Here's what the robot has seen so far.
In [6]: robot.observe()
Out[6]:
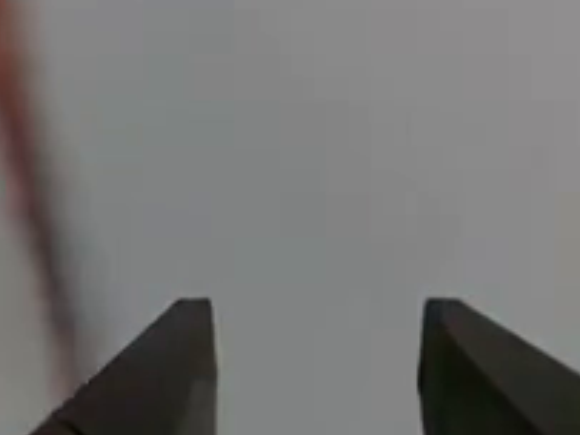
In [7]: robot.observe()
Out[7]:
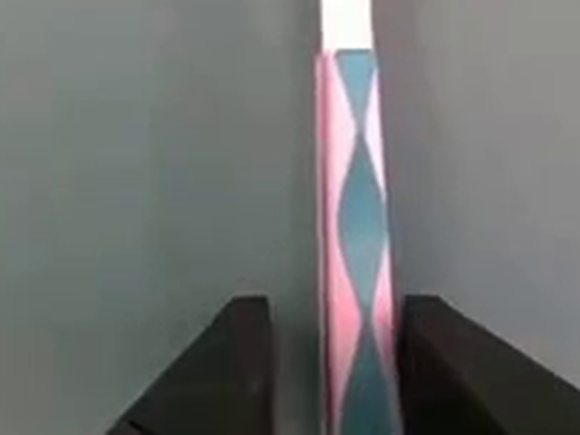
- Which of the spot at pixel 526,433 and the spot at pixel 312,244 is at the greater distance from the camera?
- The spot at pixel 312,244
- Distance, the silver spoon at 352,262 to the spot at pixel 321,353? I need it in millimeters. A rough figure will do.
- 12 millimetres
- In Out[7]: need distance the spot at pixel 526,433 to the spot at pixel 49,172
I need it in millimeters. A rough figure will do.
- 60 millimetres
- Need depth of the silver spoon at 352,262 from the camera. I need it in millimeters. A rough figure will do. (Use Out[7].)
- 105 millimetres
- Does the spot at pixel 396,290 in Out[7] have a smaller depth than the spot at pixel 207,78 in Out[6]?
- Yes
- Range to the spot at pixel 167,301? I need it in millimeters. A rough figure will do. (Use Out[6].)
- 183 millimetres
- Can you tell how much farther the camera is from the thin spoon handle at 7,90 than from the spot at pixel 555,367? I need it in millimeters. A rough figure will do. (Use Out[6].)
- 89 millimetres
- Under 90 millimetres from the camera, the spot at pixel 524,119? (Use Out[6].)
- No
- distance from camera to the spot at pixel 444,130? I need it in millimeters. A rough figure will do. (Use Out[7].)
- 113 millimetres
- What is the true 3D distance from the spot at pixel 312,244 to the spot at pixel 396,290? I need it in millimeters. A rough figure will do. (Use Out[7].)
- 12 millimetres
